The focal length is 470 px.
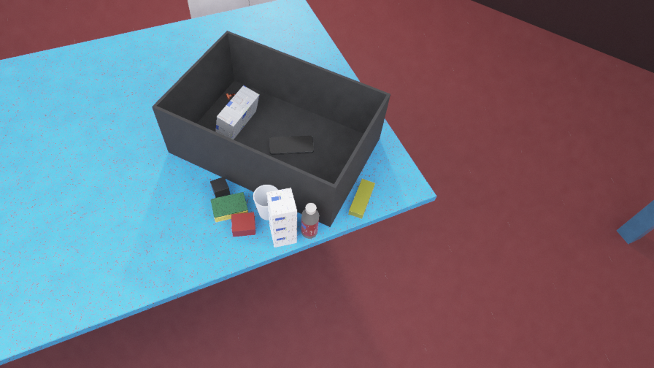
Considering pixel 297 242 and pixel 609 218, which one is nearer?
pixel 297 242

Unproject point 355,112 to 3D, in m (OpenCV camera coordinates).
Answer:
(0.095, -0.242, 1.580)

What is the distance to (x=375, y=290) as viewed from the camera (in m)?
2.211

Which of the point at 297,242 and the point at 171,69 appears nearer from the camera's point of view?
the point at 297,242

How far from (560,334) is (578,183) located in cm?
92.0

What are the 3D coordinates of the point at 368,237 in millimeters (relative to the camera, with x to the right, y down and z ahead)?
(209, 273, 2364)

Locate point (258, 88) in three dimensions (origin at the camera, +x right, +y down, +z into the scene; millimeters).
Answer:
(-252, -352, 1718)

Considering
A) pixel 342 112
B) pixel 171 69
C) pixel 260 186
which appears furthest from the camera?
pixel 171 69

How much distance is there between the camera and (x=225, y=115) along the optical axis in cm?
151.4

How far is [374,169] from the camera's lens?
61.52 inches

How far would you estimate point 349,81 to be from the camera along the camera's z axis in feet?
4.861

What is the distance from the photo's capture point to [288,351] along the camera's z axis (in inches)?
79.94

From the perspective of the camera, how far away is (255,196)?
4.535ft

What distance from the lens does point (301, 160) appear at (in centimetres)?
156.1

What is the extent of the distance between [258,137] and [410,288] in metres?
1.107

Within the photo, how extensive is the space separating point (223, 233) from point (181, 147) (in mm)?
315

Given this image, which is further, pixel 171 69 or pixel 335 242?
pixel 335 242

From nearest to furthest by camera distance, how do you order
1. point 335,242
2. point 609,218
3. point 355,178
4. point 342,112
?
point 355,178 < point 342,112 < point 335,242 < point 609,218

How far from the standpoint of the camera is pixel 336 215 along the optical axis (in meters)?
1.436

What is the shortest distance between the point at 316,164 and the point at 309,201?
0.220 m

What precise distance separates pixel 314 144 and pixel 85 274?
31.58 inches

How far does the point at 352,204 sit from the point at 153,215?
607mm

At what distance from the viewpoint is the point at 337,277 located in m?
2.234
